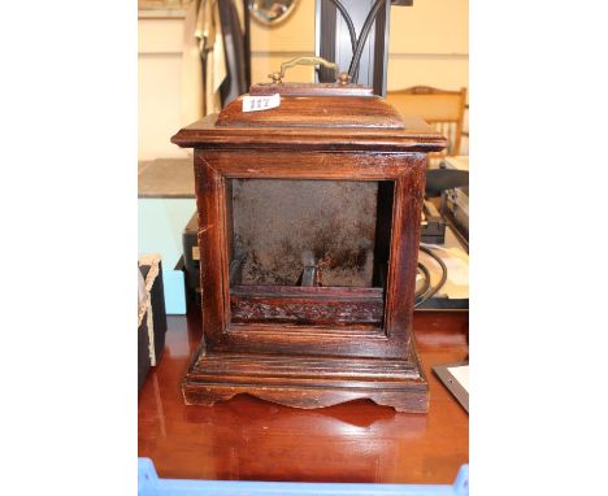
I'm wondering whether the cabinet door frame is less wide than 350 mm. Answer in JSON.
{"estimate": true}
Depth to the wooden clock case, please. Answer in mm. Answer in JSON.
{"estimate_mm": 795}
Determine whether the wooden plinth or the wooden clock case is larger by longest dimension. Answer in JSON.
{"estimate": "wooden clock case"}
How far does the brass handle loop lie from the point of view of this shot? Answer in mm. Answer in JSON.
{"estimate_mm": 775}
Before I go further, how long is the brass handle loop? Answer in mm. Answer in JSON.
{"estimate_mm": 83}
